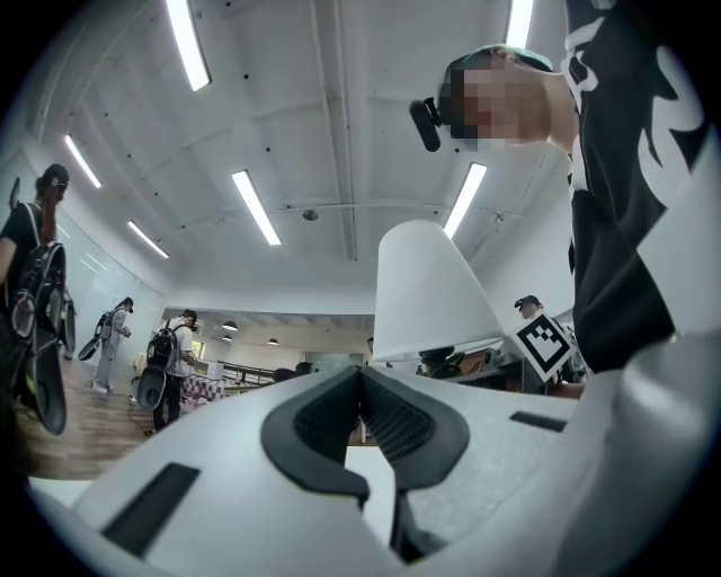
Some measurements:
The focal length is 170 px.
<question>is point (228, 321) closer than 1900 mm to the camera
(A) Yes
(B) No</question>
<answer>(B) No</answer>
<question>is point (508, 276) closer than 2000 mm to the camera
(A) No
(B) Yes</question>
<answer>(A) No</answer>
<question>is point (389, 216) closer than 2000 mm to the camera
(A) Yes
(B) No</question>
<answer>(B) No</answer>
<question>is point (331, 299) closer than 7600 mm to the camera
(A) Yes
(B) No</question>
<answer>(A) Yes</answer>
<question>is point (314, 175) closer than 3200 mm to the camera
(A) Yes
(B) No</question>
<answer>(A) Yes</answer>
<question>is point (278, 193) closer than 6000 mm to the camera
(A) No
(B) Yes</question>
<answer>(B) Yes</answer>
